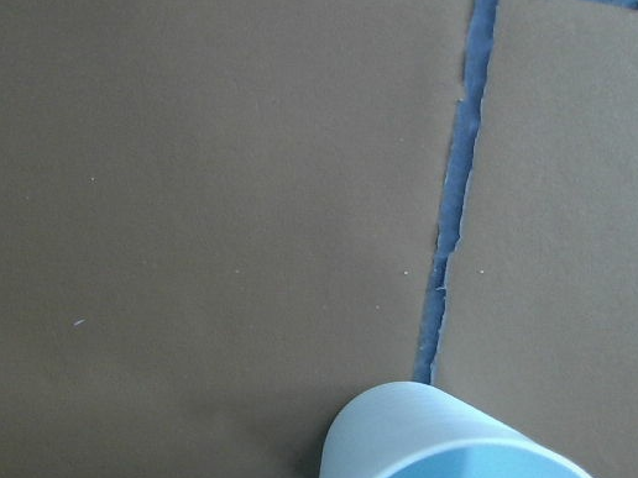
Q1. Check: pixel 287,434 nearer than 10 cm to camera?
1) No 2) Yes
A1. 1) No

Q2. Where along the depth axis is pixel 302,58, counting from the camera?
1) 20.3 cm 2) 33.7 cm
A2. 1) 20.3 cm

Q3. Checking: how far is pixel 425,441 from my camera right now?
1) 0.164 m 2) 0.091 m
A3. 1) 0.164 m

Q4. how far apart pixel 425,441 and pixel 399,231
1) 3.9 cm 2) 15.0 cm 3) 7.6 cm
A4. 3) 7.6 cm

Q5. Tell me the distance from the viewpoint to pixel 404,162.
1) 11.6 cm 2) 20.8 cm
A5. 2) 20.8 cm

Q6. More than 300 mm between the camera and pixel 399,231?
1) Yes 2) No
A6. 2) No

